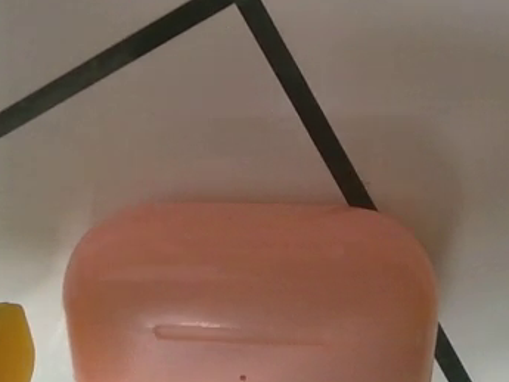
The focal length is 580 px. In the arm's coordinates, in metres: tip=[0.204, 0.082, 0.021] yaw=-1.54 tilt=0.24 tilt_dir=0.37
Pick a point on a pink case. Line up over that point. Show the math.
Pink case: pixel (251, 322)
Spot straight below the gripper: (285, 330)
Offset right in the picture: about -0.005 m
Offset up in the picture: about 0.003 m
Picture right, in the arm's axes = (cos(yaw), sin(yaw)) = (cos(-1.54), sin(-1.54)) = (0.031, -1.000)
Picture up, in the arm's axes = (-sin(yaw), cos(yaw)) = (1.000, 0.031)
Move = offset right * picture right + offset up * picture up = -0.005 * (0.031, -1.000) + 0.003 * (1.000, 0.031) = (0.003, 0.005) m
New position = tip + move = (0.204, 0.082) + (0.003, 0.005) = (0.207, 0.087) m
Length of the move = sqrt(0.003^2 + 0.005^2) = 0.006 m
Lined up to begin with (within 0.02 m)? 0.006 < 0.02, so yes
